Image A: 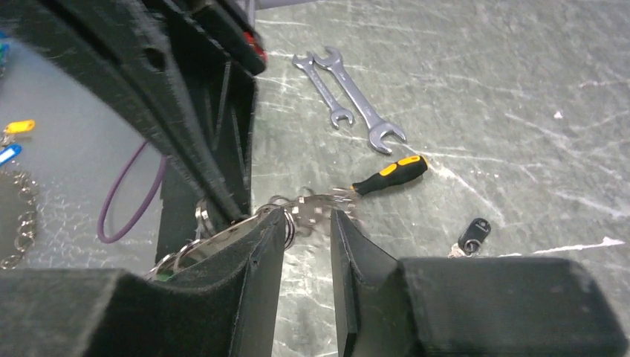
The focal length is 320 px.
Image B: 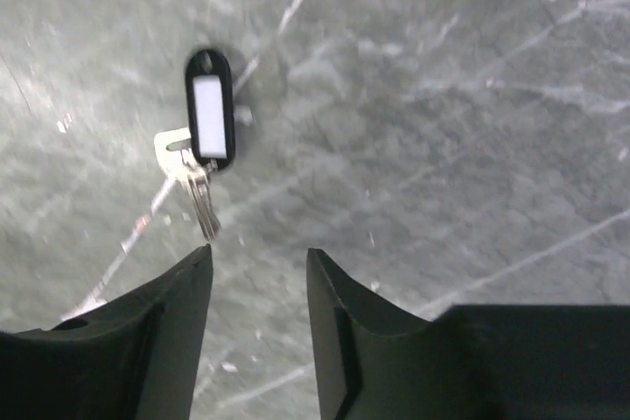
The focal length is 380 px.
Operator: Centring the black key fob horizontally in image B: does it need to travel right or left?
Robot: Right
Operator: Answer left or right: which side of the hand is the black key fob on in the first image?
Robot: Right
